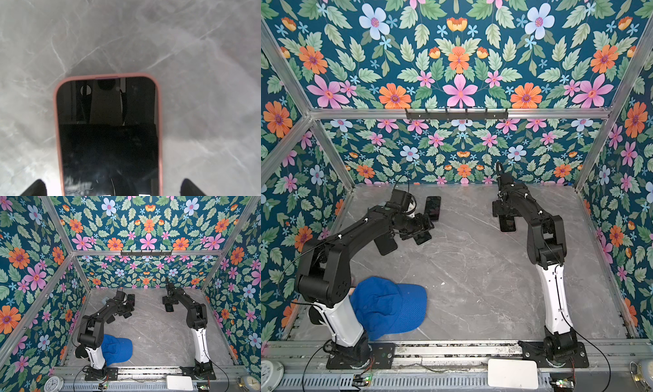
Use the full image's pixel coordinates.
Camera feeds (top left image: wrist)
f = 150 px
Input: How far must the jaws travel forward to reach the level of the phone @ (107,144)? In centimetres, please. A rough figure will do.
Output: Looks like 3 cm.
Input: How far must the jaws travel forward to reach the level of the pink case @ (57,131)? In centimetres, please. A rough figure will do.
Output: Looks like 3 cm.
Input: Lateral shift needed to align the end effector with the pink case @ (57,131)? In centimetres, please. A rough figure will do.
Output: Estimate: 4 cm to the left.
